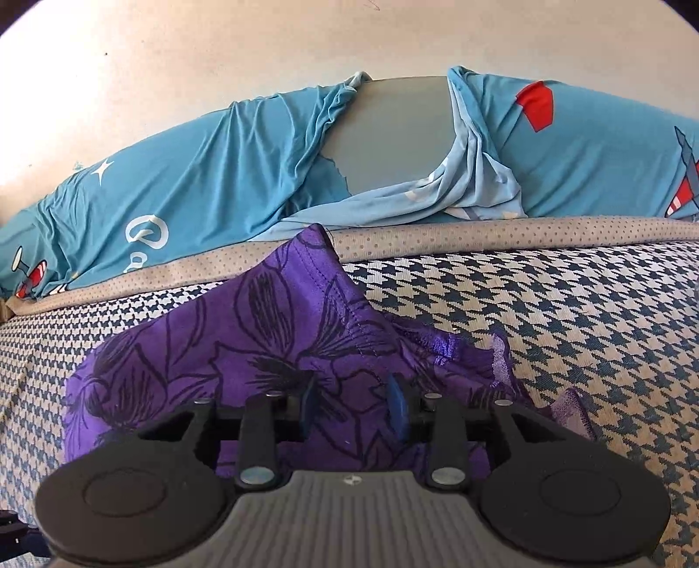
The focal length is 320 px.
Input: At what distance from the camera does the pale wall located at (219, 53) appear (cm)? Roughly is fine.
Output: I'd say 30 cm.
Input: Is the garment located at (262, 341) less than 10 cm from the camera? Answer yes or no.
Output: no
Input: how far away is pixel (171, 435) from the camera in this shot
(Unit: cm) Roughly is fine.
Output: Looks like 7 cm.
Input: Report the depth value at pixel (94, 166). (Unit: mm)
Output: 331 mm from the camera.
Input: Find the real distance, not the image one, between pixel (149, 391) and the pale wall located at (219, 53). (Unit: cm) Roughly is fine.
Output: My estimate is 40 cm.
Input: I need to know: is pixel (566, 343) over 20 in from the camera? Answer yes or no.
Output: no
